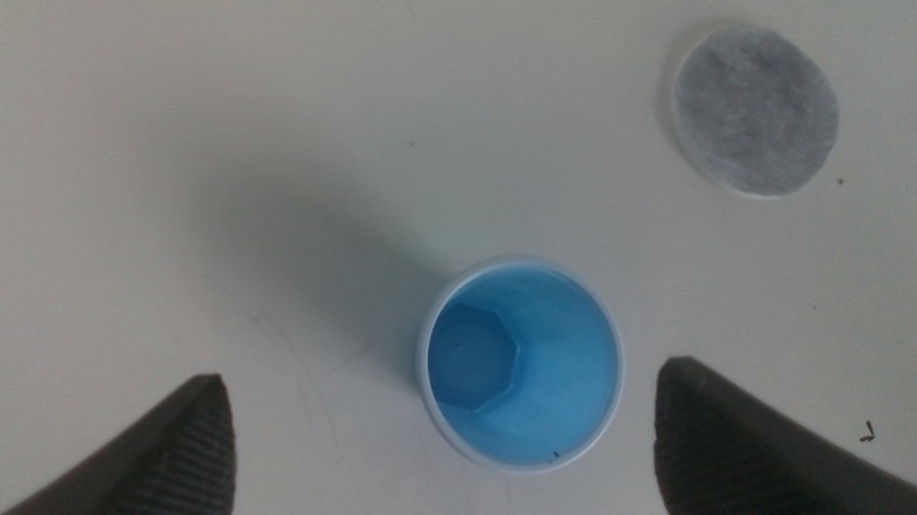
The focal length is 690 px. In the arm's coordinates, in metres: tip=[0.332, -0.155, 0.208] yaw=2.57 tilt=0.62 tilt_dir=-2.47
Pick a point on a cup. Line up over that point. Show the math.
Cup: at (520, 356)
Spot straight below the gripper: (349, 397)
Error right in the picture ≈ 0.072 m
Error up in the picture ≈ 0.014 m
Picture right, in the arm's axes = (cos(yaw), sin(yaw)) = (cos(2.57), sin(2.57)) = (-0.841, 0.541)
Picture up, in the arm's axes = (-sin(yaw), cos(yaw)) = (-0.541, -0.841)
Move = error right × picture right + error up × picture up = 0.072 × (-0.841, 0.541) + 0.014 × (-0.541, -0.841) = (-0.068, 0.027) m
New position = tip + move = (0.332, -0.155) + (-0.068, 0.027) = (0.264, -0.128) m
Length of the move = √((-0.068)² + 0.027²) = 0.073 m
Already lined up (within 0.02 m)? 0.073 ≥ 0.02, so no
